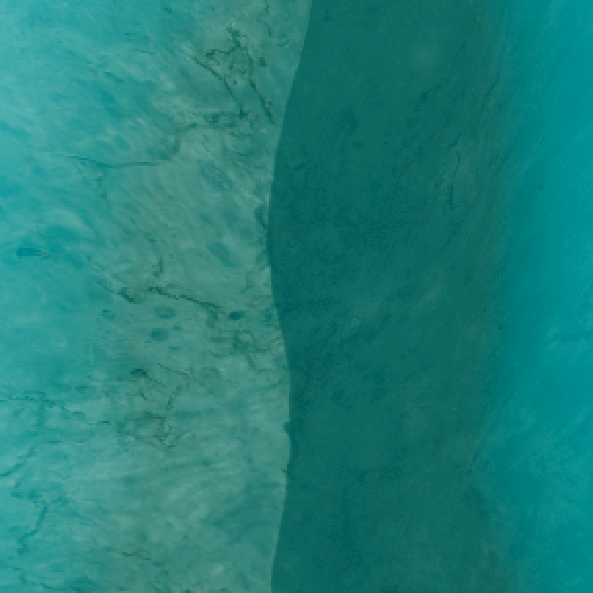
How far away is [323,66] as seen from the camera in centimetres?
1131

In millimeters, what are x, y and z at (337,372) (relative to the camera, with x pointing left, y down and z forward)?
(-588, 1163, 9586)

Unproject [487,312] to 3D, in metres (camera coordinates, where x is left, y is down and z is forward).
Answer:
(-2.09, 0.23, 7.36)

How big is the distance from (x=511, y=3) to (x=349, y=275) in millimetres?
4300

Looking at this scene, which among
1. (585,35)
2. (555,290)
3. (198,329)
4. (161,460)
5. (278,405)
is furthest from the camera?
(198,329)

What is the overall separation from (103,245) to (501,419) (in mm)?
6165

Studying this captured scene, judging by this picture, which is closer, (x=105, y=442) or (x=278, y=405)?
(x=105, y=442)

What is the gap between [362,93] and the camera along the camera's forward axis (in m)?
11.1

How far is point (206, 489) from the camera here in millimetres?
8734

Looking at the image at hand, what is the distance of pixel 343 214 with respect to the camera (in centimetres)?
1138

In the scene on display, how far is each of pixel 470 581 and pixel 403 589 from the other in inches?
48.4

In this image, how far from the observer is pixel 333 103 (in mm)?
11378

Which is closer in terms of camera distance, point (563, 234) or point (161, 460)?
point (563, 234)

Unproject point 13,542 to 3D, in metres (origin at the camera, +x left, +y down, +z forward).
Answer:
(3.36, 2.93, 7.32)

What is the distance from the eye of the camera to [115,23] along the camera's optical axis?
10390 millimetres

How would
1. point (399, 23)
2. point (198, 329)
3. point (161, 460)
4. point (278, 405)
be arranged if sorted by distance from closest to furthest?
1. point (161, 460)
2. point (278, 405)
3. point (198, 329)
4. point (399, 23)

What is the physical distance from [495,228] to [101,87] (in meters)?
6.17

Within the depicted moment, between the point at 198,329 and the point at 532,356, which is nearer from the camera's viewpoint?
the point at 532,356

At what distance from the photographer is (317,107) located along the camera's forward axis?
37.5 ft

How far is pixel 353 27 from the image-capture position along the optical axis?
11.1 meters

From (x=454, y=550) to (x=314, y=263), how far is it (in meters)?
5.45

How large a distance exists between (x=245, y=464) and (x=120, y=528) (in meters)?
1.91

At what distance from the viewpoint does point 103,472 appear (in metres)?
8.12
